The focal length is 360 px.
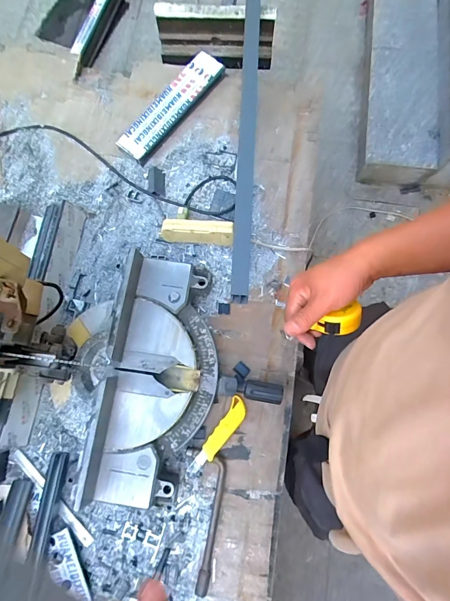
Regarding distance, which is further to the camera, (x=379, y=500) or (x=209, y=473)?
(x=209, y=473)

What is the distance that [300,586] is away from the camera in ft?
4.162

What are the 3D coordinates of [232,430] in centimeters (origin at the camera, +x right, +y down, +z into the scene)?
(1.6, 26.2, 72.4)

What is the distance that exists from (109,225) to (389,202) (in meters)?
1.330

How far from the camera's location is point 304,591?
1.265 m

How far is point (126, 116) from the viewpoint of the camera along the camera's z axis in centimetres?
92.9

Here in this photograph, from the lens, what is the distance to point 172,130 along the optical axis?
35.91 inches

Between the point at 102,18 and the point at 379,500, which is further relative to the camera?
the point at 102,18

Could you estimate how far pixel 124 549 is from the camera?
0.711 m

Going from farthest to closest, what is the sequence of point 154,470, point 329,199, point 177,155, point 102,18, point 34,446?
point 102,18 → point 329,199 → point 177,155 → point 34,446 → point 154,470

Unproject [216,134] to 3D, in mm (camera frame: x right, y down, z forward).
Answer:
(-23, -424, 918)

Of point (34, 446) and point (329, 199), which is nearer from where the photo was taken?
point (34, 446)

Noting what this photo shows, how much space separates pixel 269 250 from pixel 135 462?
0.526 meters

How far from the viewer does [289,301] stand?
1.631 ft

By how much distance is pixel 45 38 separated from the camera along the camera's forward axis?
6.554 ft

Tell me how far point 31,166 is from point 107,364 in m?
0.561

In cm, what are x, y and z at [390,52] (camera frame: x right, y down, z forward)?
(82.8, -124.2, 180.3)

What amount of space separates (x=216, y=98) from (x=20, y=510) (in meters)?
1.055

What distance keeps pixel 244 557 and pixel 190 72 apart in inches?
44.10

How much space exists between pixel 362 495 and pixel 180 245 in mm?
644

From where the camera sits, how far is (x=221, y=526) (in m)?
0.713

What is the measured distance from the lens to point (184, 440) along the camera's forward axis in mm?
704

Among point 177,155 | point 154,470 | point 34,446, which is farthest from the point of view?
point 177,155
